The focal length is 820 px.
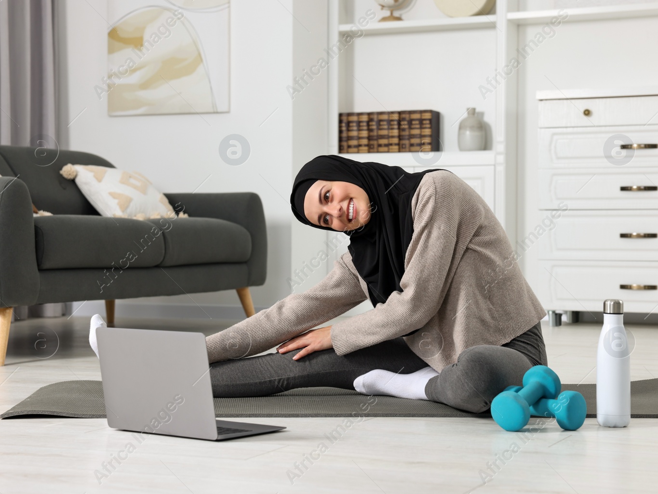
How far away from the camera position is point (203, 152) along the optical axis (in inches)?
164

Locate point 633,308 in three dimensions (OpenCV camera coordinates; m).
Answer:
(1.36, 0.28, 3.69)

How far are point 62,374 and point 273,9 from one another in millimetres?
2302

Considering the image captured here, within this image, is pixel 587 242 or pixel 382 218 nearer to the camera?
pixel 382 218

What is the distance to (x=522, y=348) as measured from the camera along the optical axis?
1771 millimetres

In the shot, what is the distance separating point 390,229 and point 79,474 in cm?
82

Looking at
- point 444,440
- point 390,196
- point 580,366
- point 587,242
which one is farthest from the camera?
point 587,242

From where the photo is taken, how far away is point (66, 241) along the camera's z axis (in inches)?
106

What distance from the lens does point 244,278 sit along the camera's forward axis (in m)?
3.64

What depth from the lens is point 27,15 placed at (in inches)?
163

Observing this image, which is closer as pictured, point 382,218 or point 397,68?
point 382,218

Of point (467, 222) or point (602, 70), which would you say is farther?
point (602, 70)

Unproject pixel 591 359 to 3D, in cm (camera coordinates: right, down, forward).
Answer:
(86, 37, 270)

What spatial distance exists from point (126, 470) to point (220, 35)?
125 inches

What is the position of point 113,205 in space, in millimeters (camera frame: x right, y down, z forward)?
(-905, -174, 3467)

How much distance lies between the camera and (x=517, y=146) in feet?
14.0

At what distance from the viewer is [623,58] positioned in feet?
13.3

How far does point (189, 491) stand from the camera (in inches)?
45.7

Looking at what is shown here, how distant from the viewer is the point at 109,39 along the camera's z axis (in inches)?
170

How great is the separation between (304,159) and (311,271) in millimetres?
566

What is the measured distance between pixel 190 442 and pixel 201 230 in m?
1.90

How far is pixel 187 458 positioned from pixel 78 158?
8.78ft

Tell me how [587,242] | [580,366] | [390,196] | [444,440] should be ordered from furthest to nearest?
[587,242], [580,366], [390,196], [444,440]
